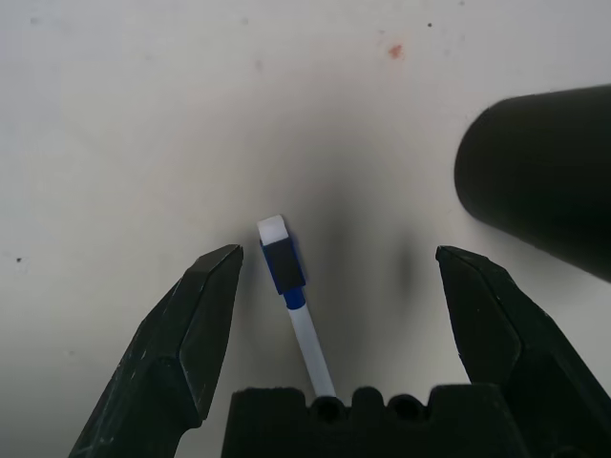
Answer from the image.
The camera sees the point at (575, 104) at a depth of 13 centimetres.
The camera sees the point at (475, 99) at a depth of 17 centimetres.
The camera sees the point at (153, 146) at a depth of 14 centimetres.
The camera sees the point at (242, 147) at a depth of 15 centimetres.
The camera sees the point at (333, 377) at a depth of 19 centimetres.
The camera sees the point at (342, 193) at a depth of 16 centimetres.
